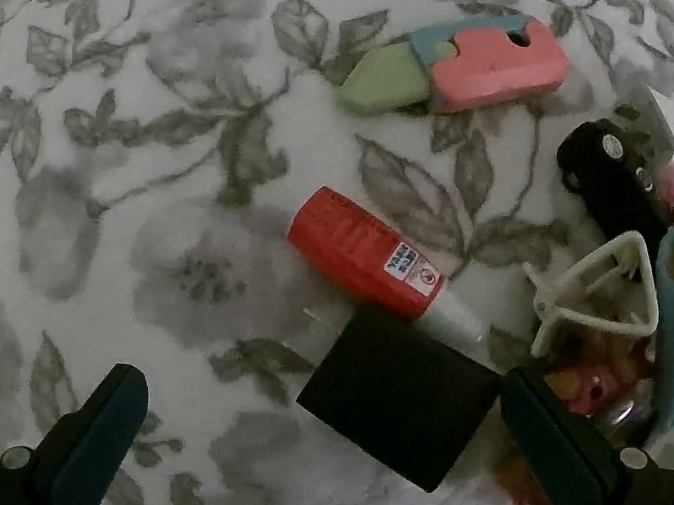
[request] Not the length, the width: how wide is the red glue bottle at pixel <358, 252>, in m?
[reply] From the image, the width of the red glue bottle at pixel <358, 252> is estimated at 0.022 metres.
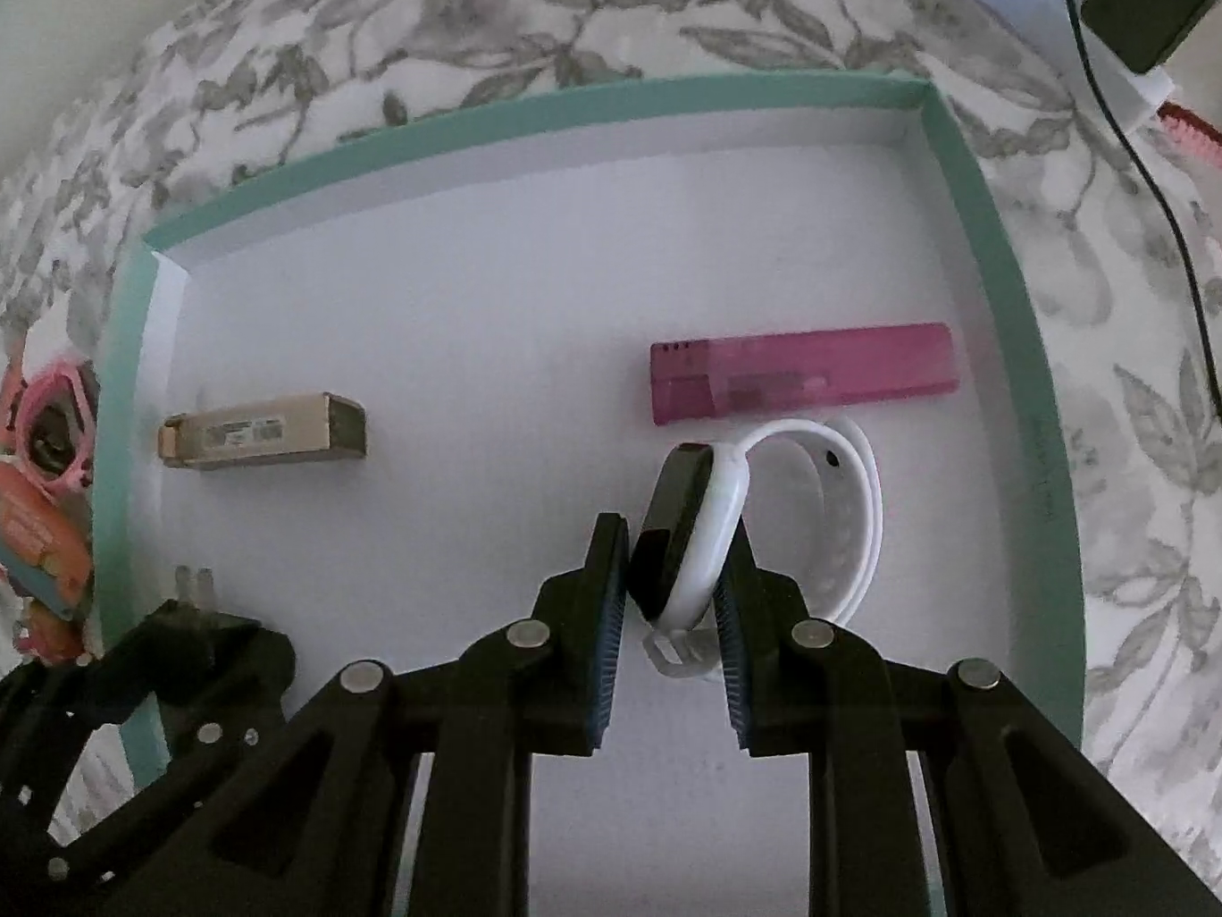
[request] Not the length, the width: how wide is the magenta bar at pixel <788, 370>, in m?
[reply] From the image, the width of the magenta bar at pixel <788, 370> is estimated at 0.018 metres.
